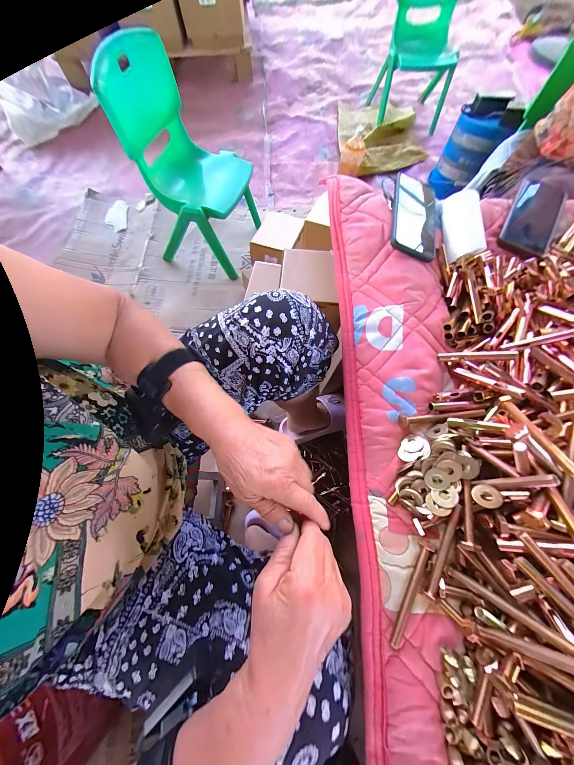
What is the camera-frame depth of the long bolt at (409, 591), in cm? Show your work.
Edge pixels: (428, 547), (391, 647)
Real size across the line of sight ≈ 11.3 cm
Size in pixels = √((428 - 391)² + (647 - 547)²) = 107 px
Focal length ≈ 240 px
Depth = focal length × real size / size in pixels = 240 × 11.3 / 107 = 25.3 cm
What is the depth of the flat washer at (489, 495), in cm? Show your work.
Edge pixels: (471, 497), (503, 497)
Real size across the line of sight ≈ 3.3 cm
Size in pixels = 503 - 471 = 32 px
Depth = focal length × real size / size in pixels = 240 × 3.3 / 32 = 24.8 cm
